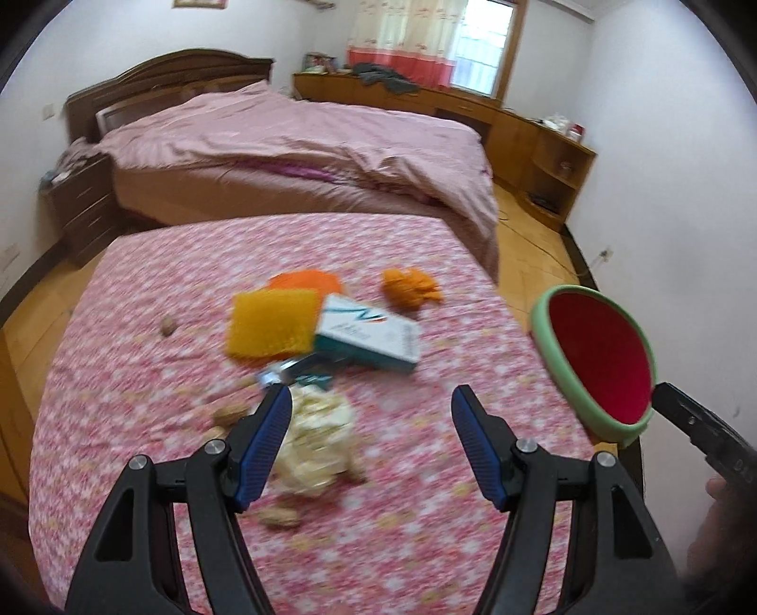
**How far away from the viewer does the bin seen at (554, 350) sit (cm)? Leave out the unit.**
27.0

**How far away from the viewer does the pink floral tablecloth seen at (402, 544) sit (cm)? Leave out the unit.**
15.0

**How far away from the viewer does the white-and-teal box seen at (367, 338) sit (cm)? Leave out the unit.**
23.3

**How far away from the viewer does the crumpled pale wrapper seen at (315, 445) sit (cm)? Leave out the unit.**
15.1

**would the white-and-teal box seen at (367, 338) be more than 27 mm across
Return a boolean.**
true

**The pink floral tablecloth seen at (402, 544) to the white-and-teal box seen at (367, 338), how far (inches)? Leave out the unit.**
6.3

